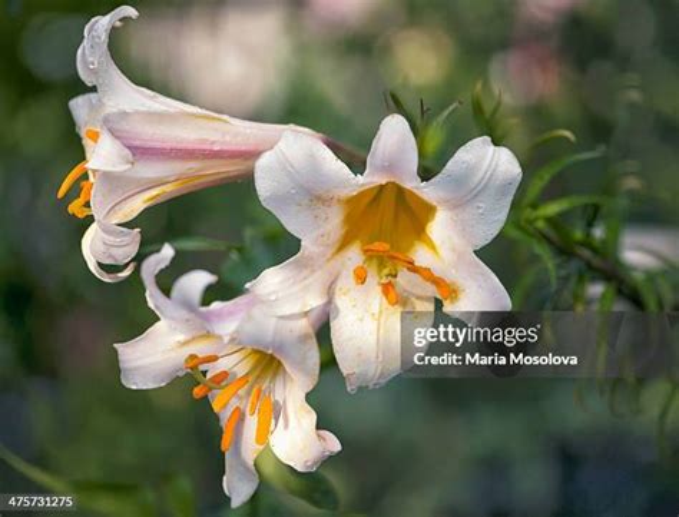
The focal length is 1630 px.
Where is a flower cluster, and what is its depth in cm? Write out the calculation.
Position in the image: (291, 300)
Opposite edges: (68, 175), (506, 308)
Span in pixels = sqrt((506 - 68)^2 + (308 - 175)^2) = 458 px
Real span: about 20.5 cm
Depth = focal length * real span / span in pixels = 1630 * 20.5 / 458 = 73.0 cm
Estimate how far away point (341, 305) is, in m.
0.729
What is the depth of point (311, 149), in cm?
70.4
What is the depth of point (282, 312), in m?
0.718
